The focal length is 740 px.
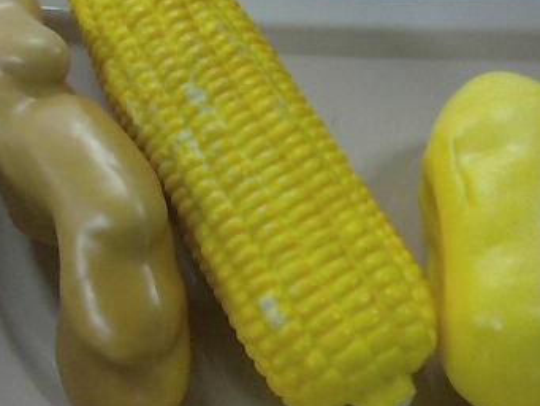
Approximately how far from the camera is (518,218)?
166 millimetres

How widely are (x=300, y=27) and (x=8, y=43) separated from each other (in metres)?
0.091

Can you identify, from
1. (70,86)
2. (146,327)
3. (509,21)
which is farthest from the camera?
(509,21)

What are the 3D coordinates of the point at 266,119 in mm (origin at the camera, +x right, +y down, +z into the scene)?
(-1, -20, 174)

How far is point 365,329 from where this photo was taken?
0.159m

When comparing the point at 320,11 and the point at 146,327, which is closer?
the point at 146,327

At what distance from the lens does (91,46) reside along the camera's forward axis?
0.189 metres

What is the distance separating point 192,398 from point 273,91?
79mm

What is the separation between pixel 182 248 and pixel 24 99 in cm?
5.3

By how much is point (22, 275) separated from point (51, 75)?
0.169 ft

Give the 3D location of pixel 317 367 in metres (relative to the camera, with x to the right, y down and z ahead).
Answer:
(0.010, 0.035, 0.157)

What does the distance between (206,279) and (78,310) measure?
40mm

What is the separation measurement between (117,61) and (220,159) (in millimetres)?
38

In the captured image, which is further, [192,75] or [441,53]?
[441,53]

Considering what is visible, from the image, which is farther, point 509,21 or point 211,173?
point 509,21

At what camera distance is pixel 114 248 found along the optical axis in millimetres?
157

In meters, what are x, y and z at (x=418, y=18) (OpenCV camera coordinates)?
(0.046, -0.057, 0.229)

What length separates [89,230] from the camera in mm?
156

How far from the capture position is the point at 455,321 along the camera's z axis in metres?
0.167

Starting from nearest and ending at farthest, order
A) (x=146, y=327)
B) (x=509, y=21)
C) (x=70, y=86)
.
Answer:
(x=146, y=327), (x=70, y=86), (x=509, y=21)

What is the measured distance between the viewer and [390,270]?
0.543 ft

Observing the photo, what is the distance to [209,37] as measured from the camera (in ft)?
0.594

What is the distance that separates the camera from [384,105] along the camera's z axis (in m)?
0.222
